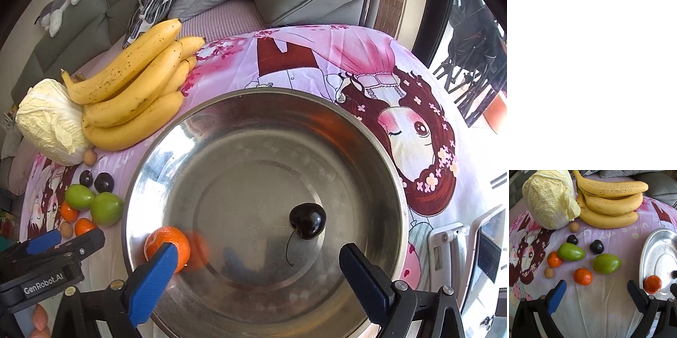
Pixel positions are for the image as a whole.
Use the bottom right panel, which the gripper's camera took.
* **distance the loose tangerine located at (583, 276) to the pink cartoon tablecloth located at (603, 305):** 7.7 centimetres
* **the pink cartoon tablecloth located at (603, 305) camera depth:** 14.1 centimetres
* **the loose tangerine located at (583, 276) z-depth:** 14.6 centimetres
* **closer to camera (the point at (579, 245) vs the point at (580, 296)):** the point at (580, 296)
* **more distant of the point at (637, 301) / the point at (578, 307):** the point at (578, 307)
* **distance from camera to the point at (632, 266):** 16.0 centimetres
